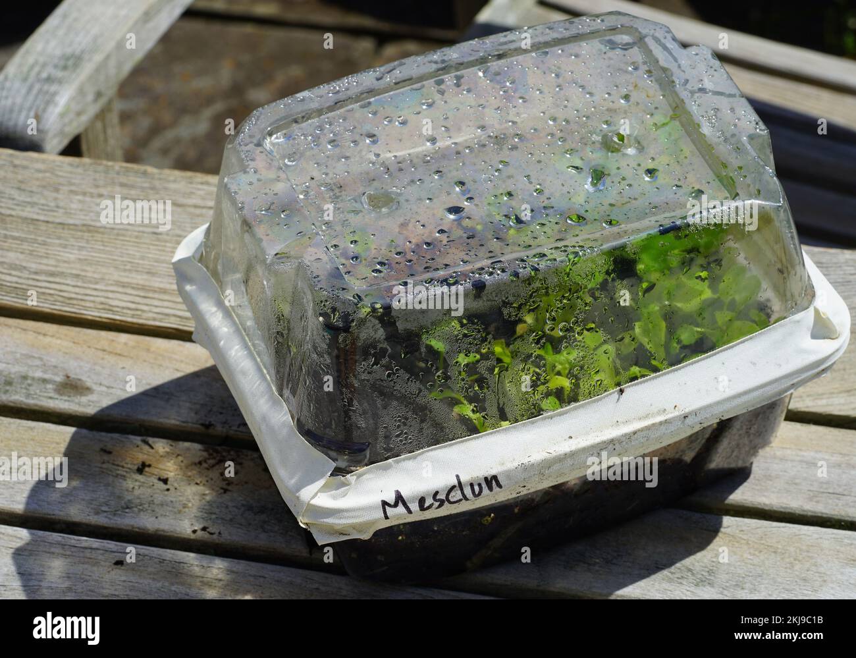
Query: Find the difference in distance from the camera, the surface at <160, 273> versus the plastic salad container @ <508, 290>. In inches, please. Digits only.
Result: 6.6
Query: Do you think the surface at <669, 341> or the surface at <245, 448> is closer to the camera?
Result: surface at <669, 341>
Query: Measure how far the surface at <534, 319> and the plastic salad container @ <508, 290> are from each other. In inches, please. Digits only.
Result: 0.5
